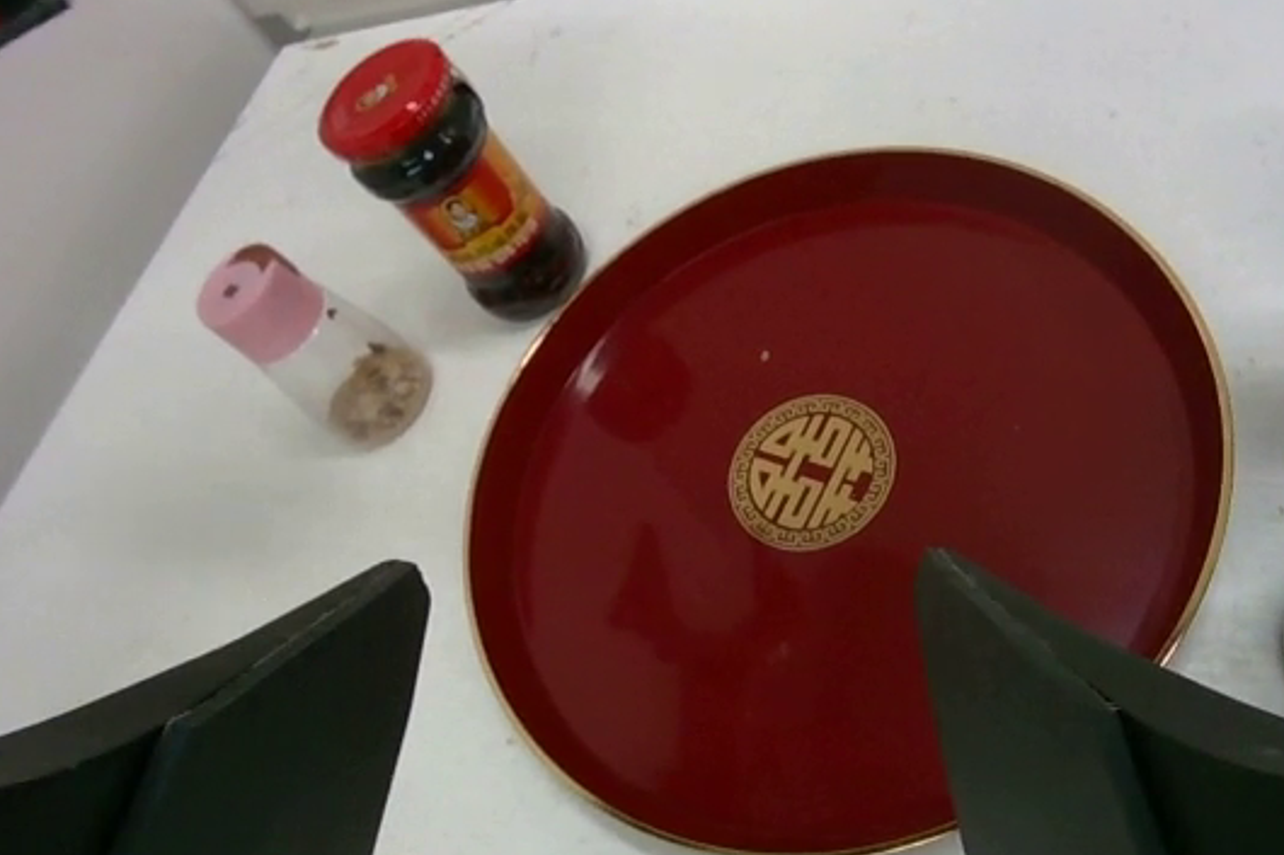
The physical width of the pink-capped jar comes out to 5 cm.
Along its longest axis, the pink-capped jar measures 12 cm.
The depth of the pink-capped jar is 48 cm.
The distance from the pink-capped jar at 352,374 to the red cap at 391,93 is 14 cm.
